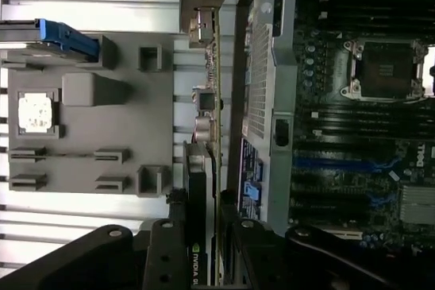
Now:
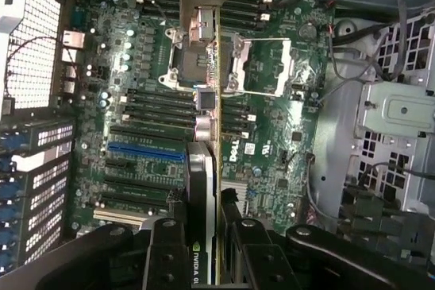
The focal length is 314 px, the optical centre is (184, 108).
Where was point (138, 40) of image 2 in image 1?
[316, 55]
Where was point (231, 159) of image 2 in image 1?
[418, 164]
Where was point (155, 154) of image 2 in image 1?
[341, 166]
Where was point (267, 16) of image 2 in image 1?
out of view
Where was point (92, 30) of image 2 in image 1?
hidden
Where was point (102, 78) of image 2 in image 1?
hidden
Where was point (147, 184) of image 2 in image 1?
[335, 196]
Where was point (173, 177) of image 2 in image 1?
[361, 187]
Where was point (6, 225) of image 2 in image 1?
hidden
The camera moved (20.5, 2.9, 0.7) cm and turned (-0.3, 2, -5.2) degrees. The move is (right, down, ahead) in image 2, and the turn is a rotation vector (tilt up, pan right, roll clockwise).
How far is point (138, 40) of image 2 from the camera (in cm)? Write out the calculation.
Match in image 1: (316, 55)
Lens distortion: small
Without the rotation = (316, 55) rotated by (0.3, -2, 5.2) degrees = (308, 66)
Parallax in x = 308 - 138 = 170 px
Pixels from centre = 308 - 184 = 124 px
Depth = (focal length * move right - pixels from centre * move ahead) / parallax = (314 * 20.5 - 124 * 0.7) / 170 = (6437 - 86.8) / 170 = 6350.2 / 170 = 37.4 cm
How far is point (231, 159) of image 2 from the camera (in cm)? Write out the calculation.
Match in image 1: (418, 164)
Lens distortion: small
Without the rotation = (418, 164) rotated by (0.3, -2, 5.2) degrees = (395, 181)
Parallax in x = 395 - 231 = 164 px
Pixels from centre = 395 - 184 = 211 px
Depth = (focal length * move right - pixels from centre * move ahead) / parallax = (314 * 20.5 - 211 * 0.7) / 164 = (6437 - 147.7) / 164 = 6289.3 / 164 = 38.3 cm
